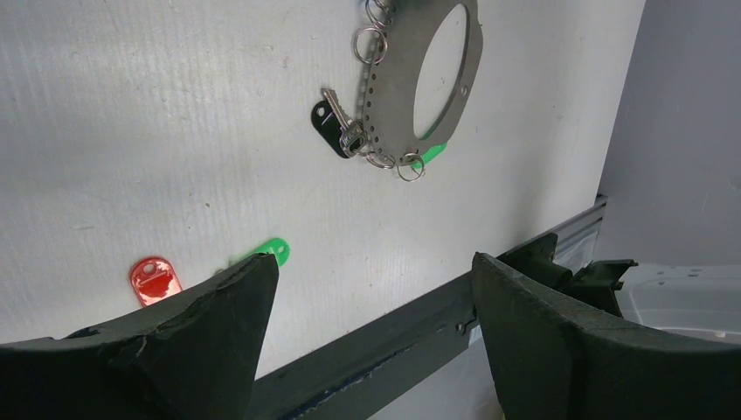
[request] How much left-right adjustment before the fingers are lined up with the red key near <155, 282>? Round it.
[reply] left: 0.12 metres
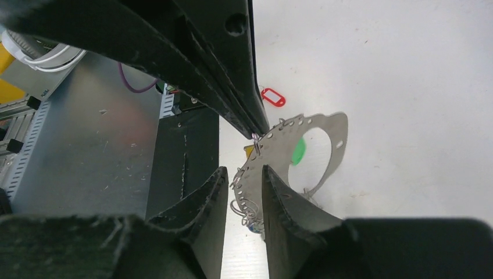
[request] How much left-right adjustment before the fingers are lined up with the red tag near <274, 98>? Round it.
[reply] right: 0.05 metres
